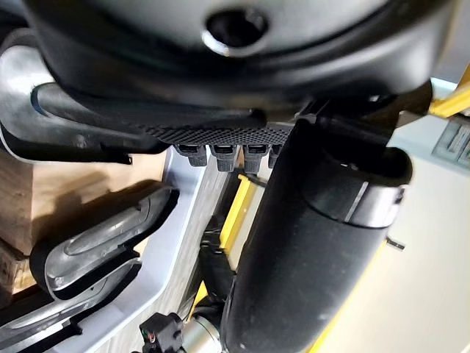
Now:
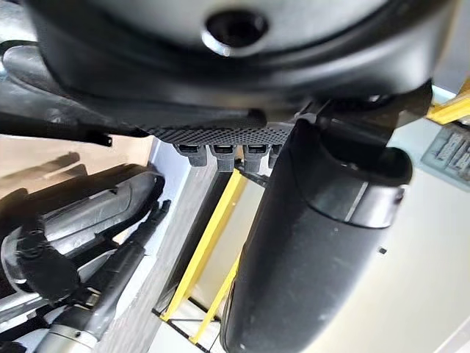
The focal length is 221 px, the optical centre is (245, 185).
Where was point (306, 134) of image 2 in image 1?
on the gripper
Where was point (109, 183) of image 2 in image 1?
[131, 200]
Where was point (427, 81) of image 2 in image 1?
on the gripper
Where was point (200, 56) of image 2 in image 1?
on the gripper
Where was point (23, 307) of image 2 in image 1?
[59, 316]
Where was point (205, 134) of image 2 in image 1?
on the gripper
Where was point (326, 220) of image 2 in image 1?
on the gripper
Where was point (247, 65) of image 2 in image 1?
on the gripper
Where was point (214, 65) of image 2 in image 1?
on the gripper
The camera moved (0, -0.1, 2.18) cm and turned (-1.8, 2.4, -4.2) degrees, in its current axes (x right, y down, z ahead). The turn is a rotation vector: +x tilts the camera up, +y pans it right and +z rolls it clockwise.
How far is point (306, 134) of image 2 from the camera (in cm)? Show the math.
Match in image 1: it moves with the camera, so can't triangulate
Depth ≈ 5.7 cm
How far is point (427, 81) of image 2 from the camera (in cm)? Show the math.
Match in image 1: it moves with the camera, so can't triangulate
Depth ≈ 4.8 cm
